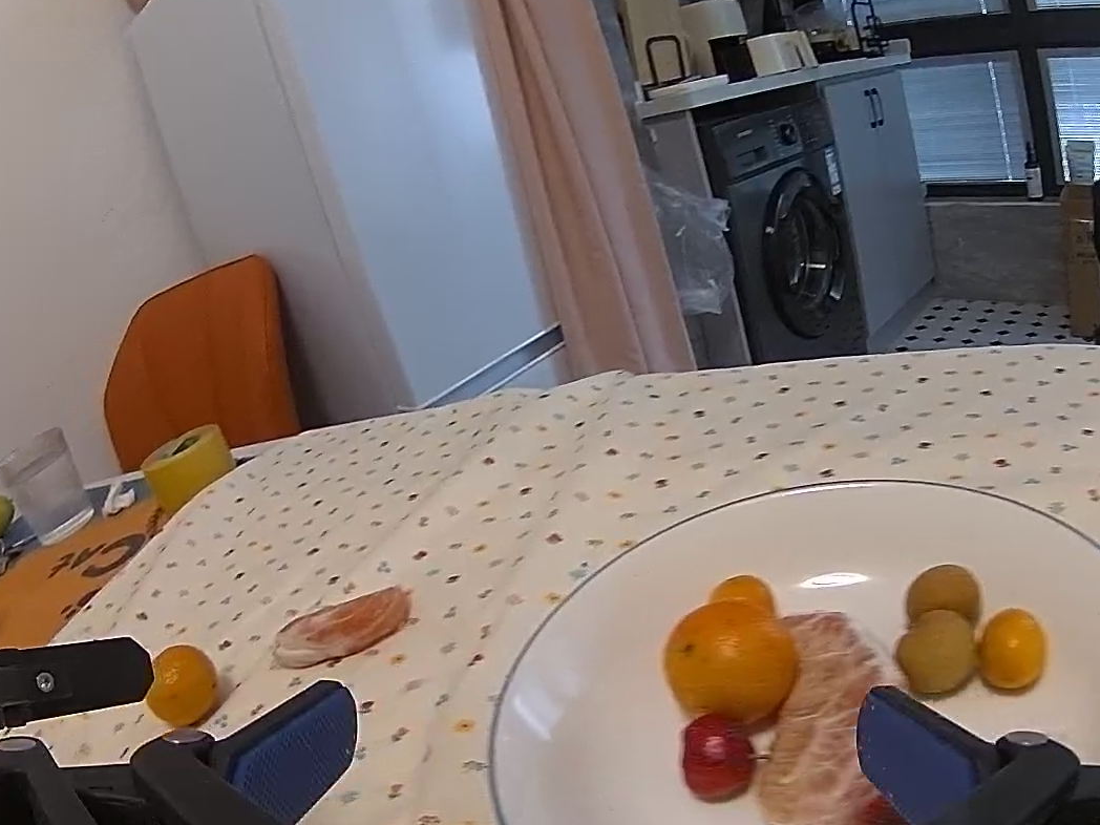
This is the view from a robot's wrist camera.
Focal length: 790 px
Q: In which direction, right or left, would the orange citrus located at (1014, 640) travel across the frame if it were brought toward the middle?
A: left
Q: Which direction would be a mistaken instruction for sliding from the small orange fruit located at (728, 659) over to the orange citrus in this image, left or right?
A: left
